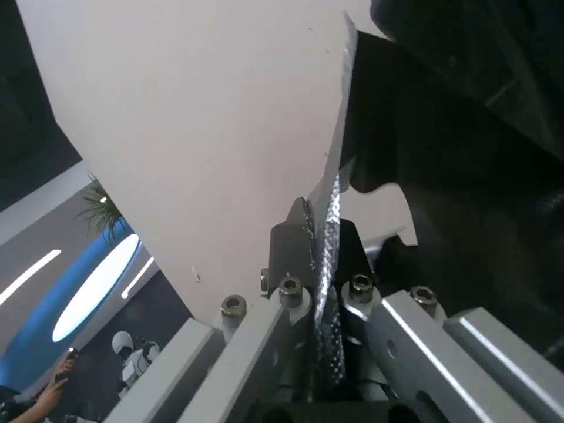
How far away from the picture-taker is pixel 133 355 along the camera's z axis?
7.946ft

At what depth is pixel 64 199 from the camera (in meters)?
3.47

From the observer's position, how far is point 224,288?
1.20m
